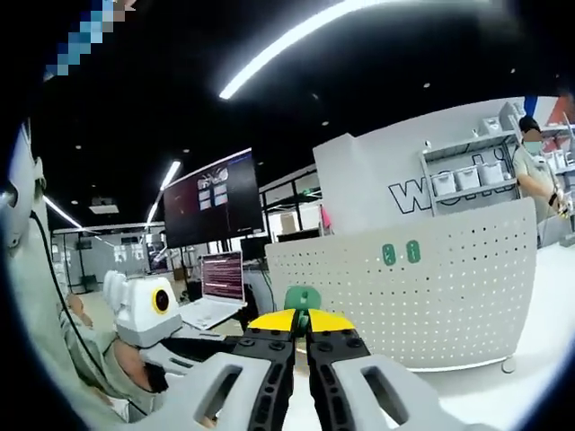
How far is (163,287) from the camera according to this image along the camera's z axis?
14.8cm

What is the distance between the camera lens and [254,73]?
4.085 ft

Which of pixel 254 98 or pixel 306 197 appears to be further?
pixel 306 197

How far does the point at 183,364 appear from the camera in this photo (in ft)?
0.337

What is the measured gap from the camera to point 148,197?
3.678m

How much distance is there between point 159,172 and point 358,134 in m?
3.771

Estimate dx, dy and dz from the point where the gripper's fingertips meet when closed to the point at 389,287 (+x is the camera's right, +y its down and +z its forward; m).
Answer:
(0.176, 0.084, 0.218)

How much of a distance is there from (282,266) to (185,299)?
371.1cm

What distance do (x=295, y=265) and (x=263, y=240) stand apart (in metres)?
2.642

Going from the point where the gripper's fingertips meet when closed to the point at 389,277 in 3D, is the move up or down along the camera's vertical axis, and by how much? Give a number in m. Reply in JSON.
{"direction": "down", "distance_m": 0.062}

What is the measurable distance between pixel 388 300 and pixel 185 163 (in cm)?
365.9

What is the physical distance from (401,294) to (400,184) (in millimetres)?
2584

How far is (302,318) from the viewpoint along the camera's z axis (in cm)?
10.8

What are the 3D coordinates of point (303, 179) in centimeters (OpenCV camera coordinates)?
(10.0, -94.3, 423.9)

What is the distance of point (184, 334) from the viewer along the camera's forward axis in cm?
15.4

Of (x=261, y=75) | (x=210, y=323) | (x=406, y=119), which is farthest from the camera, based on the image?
(x=406, y=119)

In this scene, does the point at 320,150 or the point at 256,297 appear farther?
the point at 320,150

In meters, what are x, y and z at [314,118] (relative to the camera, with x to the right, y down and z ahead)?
(0.221, -1.496, 2.479)

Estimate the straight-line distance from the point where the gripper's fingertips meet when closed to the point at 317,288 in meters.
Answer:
0.356

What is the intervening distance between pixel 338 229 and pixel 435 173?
172.0 centimetres

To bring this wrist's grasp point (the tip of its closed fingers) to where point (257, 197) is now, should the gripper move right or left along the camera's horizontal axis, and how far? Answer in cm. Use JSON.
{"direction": "left", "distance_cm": 16.9}

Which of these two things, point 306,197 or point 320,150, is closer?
point 320,150

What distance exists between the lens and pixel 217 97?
1.450 m

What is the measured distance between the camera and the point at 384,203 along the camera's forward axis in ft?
8.647

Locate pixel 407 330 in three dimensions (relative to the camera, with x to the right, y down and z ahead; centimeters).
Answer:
(23.6, 24.0, 31.4)

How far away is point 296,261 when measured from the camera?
1.652ft

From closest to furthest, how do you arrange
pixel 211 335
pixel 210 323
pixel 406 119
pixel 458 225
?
pixel 211 335 < pixel 458 225 < pixel 210 323 < pixel 406 119
